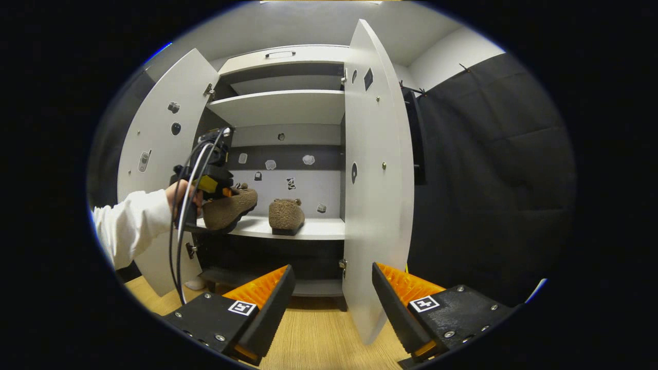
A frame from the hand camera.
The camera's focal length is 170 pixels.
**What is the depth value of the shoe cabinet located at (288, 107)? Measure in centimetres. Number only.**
50.8

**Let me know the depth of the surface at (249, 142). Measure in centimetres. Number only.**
64.2

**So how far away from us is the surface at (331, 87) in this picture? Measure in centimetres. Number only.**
58.4

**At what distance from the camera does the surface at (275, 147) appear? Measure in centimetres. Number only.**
65.8

